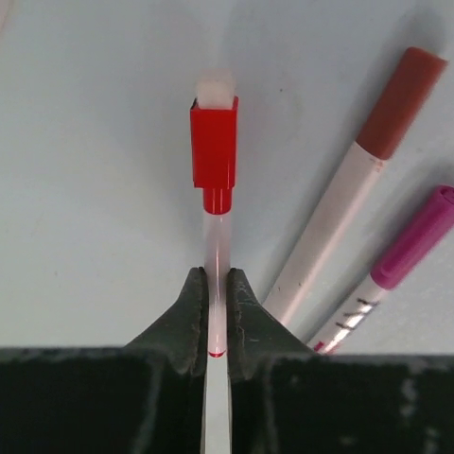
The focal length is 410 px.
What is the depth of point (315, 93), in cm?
12.3
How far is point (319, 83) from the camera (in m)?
0.121
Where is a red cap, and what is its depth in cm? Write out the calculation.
Pixel: (213, 122)
Edge pixels: (192, 155), (235, 155)
Size in the image = 235 - 192 = 43 px
Physical size ≈ 1.2 cm
Distance from the camera = focal length × physical size / size in the image = 410 × 1.2 / 43 = 11.4 cm
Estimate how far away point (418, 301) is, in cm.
16.6
